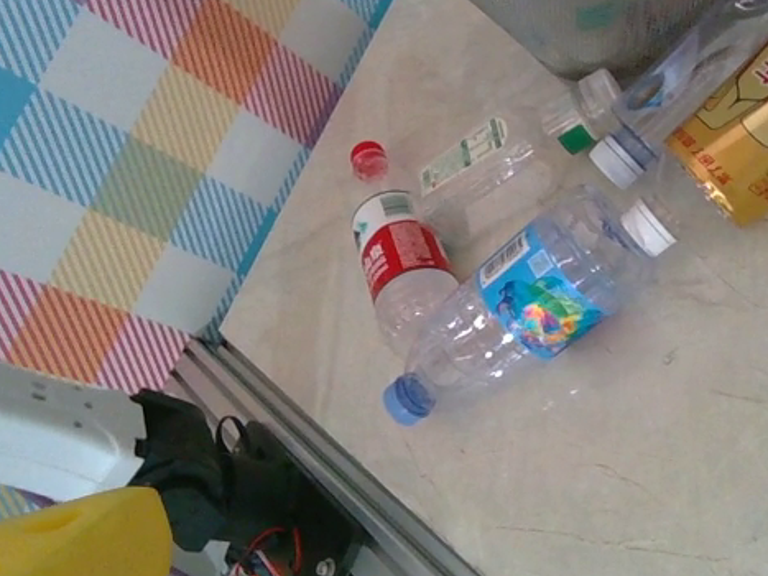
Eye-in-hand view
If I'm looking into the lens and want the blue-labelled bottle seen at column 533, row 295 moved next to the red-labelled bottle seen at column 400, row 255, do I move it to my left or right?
right
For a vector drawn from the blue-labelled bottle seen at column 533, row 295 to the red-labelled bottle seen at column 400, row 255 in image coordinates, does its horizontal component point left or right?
left
